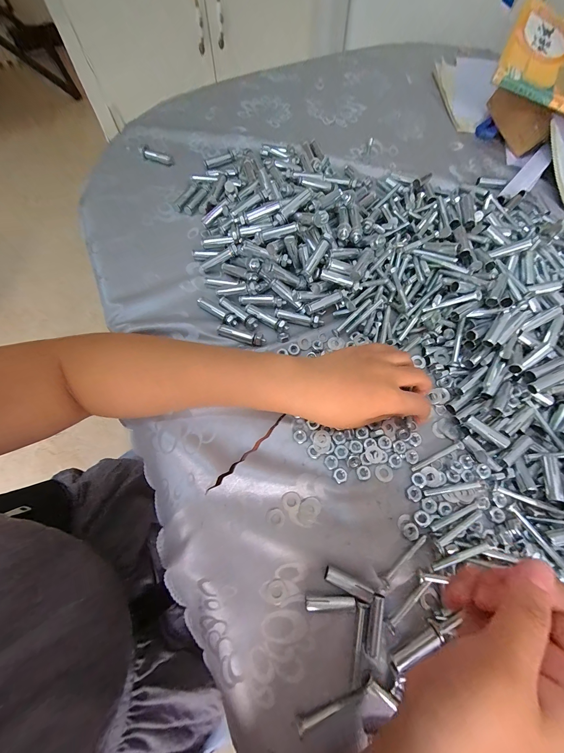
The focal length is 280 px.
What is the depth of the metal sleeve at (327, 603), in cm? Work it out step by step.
Edge pixels: (305, 604), (356, 603)
Real size ≈ 4.1 cm
Apparent size = √((356 - 305)² + (604 - 603)²) = 51 px
Depth = focal length · real size / apparent size = 280 · 4.1 / 51 = 22.5 cm
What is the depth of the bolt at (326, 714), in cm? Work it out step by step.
Edge pixels: (297, 729), (364, 688)
Real size ≈ 5.7 cm
Apparent size = √((364 - 297)² + (729 - 688)²) = 79 px
Depth = focal length · real size / apparent size = 280 · 5.7 / 79 = 20.2 cm
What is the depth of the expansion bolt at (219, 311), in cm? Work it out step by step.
Edge pixels: (198, 299), (236, 325)
Real size ≈ 5.2 cm
Apparent size = √((236 - 198)² + (325 - 299)²) = 46 px
Depth = focal length · real size / apparent size = 280 · 5.2 / 46 = 31.7 cm
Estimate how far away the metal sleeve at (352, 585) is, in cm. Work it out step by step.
Edge pixels: (325, 570), (373, 599)
Real size ≈ 4.5 cm
Apparent size = √((373 - 325)² + (599 - 570)²) = 56 px
Depth = focal length · real size / apparent size = 280 · 4.5 / 56 = 22.5 cm
